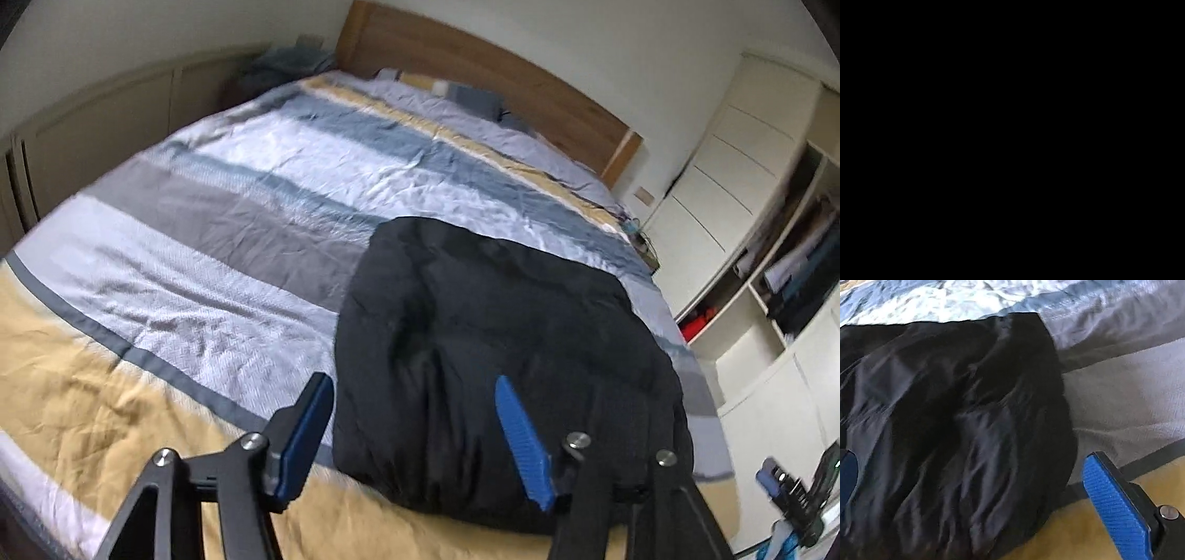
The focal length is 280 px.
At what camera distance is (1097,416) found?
1.195 feet

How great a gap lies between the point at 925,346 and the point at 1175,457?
33.4 centimetres

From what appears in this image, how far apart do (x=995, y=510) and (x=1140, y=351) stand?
337 mm

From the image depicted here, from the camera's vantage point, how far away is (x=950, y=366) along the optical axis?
0.277 meters

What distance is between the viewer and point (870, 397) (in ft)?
0.867

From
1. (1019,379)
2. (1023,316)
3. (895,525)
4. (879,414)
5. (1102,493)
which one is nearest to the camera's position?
(1102,493)

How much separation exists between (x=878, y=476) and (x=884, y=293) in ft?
2.935

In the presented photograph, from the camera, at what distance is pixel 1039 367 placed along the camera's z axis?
30.1cm

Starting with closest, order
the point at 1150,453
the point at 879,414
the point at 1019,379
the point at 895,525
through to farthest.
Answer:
1. the point at 895,525
2. the point at 879,414
3. the point at 1019,379
4. the point at 1150,453

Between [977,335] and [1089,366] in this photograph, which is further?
[1089,366]

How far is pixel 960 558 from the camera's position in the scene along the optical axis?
0.230 meters

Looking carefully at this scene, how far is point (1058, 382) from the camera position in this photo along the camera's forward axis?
0.303 metres

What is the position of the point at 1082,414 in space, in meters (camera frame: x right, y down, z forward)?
(0.095, -0.006, 0.372)

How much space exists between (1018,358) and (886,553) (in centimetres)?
25.2

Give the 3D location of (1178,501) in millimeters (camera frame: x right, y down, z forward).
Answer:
(197, 102, 275)

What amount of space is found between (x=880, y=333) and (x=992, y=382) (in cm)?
18.3

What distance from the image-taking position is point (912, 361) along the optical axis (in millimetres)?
281

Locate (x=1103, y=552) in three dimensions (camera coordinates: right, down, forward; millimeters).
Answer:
(101, 146, 267)

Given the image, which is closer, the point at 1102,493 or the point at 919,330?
the point at 1102,493

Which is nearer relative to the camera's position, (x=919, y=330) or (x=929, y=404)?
(x=929, y=404)

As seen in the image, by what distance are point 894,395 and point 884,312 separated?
25.36 inches

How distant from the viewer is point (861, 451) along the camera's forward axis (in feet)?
0.788

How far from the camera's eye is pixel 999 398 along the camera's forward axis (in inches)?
10.77
